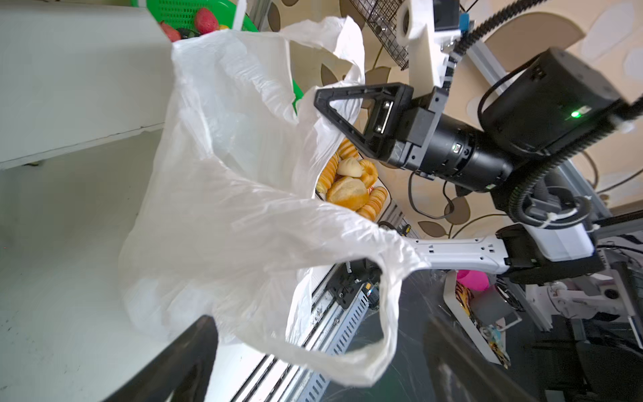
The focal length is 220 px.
### The spot at (435, 106) vs the spot at (124, 12): is the first one nearer the camera? Return a boolean.
true

### The spot at (475, 220) or the spot at (421, 74), farther from camera? Use a full sentence.
For the spot at (475, 220) versus the spot at (421, 74), the deeper object is the spot at (475, 220).

### Is the spot at (413, 266) more than 7 cm from where the picture was taken? Return a boolean.
true

### How far back is the spot at (578, 230) relative to the spot at (201, 374), as seen by the camera? I need it in cm. Use a full sentence.
The camera's distance to the spot at (578, 230) is greater than its distance to the spot at (201, 374) by 18.3 cm.

### How distant is the spot at (201, 374) from the spot at (435, 106)? I need it in cm. Use a full sentence.
The estimated distance from the spot at (201, 374) to the spot at (435, 106) is 21.5 cm.

